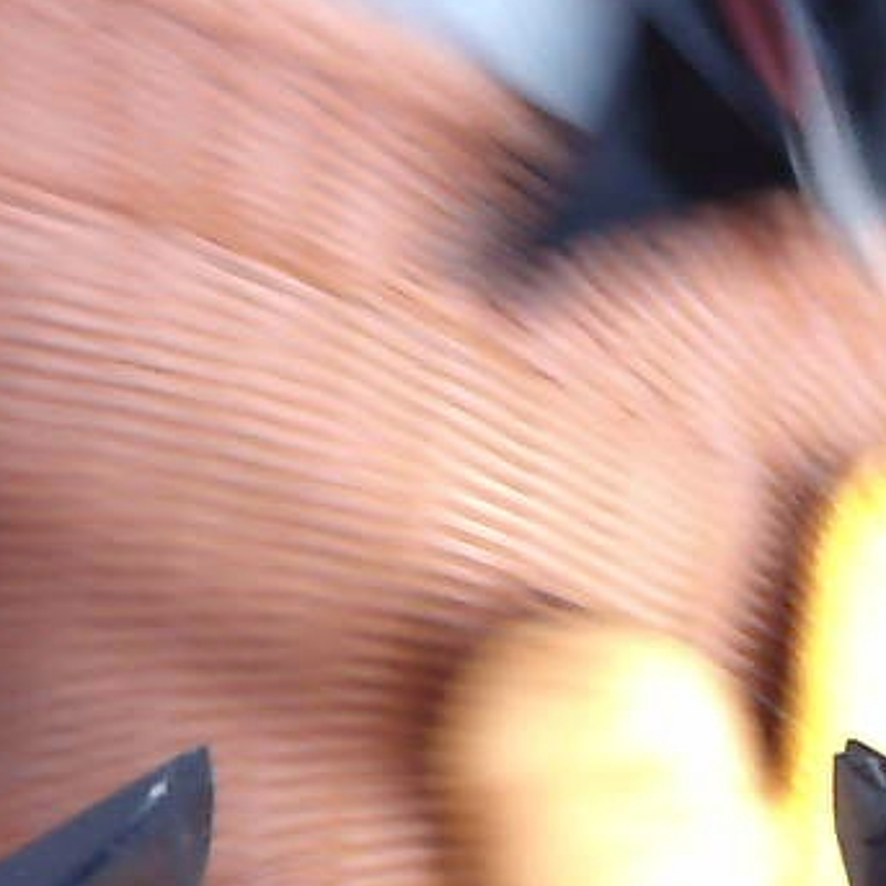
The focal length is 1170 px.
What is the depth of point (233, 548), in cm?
22.4
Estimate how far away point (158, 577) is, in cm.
22.0
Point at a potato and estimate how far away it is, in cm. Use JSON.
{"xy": [600, 791], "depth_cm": 22.1}
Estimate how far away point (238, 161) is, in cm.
21.1
